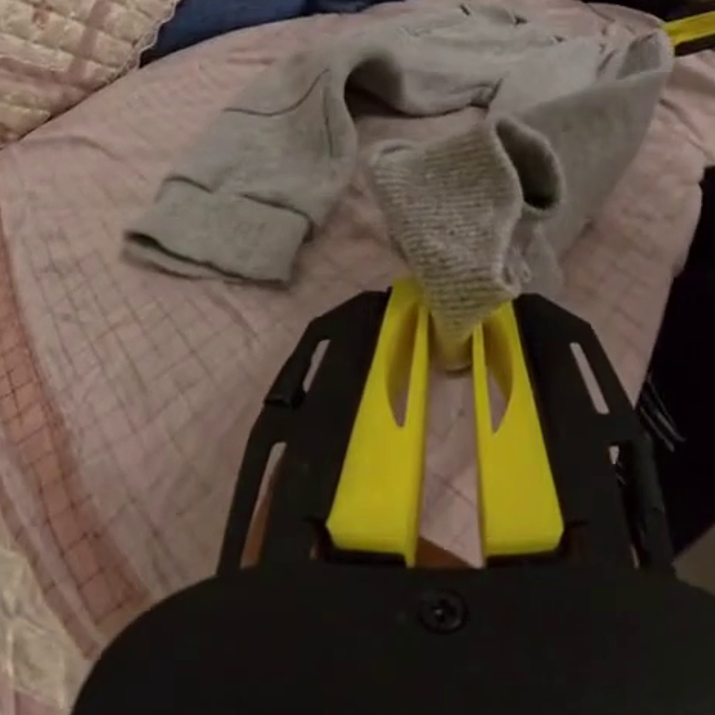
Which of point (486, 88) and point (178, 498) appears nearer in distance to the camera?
point (178, 498)

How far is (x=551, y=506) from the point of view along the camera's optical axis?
0.219ft

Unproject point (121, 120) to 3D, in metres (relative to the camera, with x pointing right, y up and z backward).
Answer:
(-0.411, 0.363, -0.600)

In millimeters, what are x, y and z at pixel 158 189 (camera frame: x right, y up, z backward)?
(-256, 196, -490)

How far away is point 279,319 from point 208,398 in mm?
90

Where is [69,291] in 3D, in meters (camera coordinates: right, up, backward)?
(-0.323, 0.058, -0.429)

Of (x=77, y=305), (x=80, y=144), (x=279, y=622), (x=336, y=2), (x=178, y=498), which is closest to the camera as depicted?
(x=279, y=622)

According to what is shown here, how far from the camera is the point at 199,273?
421 mm

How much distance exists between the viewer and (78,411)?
0.356 metres

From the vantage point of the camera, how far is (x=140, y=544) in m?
0.299

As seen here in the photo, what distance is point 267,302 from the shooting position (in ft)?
1.276

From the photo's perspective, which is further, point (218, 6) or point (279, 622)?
point (218, 6)

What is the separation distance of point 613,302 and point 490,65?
1.701 feet

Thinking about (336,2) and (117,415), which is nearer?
(117,415)

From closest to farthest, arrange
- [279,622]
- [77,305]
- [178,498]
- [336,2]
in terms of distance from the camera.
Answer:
1. [279,622]
2. [178,498]
3. [77,305]
4. [336,2]

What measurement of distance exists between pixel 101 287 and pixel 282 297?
0.704 ft

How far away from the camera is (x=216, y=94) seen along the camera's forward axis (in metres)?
0.616

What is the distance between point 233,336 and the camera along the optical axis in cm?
37.6

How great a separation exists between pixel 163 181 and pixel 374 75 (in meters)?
0.310

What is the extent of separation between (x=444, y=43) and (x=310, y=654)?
89.3 cm

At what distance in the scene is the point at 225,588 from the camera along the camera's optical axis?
6.0 centimetres

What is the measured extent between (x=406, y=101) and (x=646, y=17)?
3.668 feet

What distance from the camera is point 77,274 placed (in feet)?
1.435
